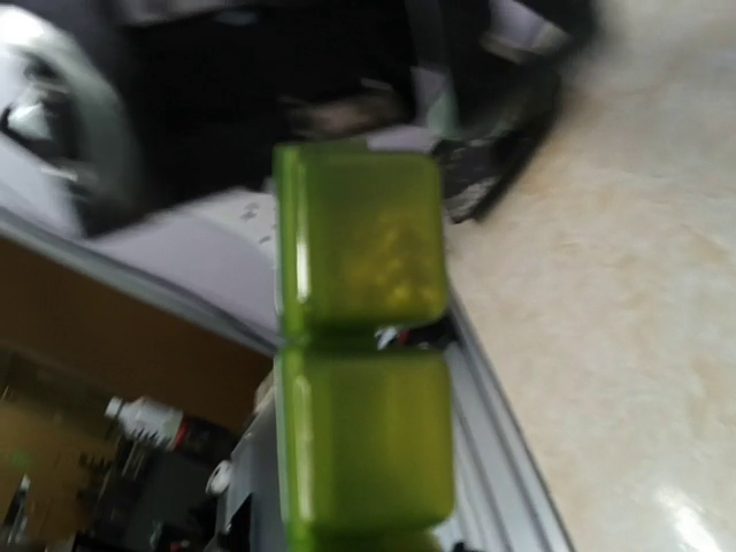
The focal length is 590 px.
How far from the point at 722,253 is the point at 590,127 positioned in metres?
0.219

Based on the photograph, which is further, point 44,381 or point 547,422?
point 44,381

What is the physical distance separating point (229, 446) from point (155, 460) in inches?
179.61

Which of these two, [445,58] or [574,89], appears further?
[574,89]

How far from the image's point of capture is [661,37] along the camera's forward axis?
1.517 feet

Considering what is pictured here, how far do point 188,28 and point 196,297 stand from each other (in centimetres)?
71.9

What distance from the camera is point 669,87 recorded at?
1.408ft

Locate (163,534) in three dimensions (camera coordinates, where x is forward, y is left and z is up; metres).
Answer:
(3.093, 1.133, -1.471)

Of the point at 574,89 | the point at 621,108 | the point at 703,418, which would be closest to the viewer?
the point at 703,418

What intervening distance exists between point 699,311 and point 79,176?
335mm

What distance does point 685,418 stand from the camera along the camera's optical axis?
0.303m

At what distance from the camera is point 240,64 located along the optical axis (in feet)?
0.543

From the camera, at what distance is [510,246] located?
0.542m

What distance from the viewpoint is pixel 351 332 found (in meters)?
0.080

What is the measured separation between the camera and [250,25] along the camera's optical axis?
0.536ft

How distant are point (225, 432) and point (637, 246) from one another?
0.806m

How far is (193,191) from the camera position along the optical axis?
160 millimetres

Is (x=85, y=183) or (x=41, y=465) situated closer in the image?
(x=85, y=183)

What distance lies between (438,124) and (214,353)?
56.73 inches

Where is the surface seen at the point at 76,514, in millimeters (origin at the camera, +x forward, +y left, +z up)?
(5194, 2813, -2343)

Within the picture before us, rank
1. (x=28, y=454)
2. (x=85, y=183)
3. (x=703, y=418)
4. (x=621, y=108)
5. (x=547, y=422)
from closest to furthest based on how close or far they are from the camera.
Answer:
(x=85, y=183)
(x=703, y=418)
(x=547, y=422)
(x=621, y=108)
(x=28, y=454)

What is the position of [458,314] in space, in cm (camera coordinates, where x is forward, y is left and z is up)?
(57.1, -9.4, -3.7)

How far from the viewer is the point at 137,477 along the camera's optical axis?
203.41 inches
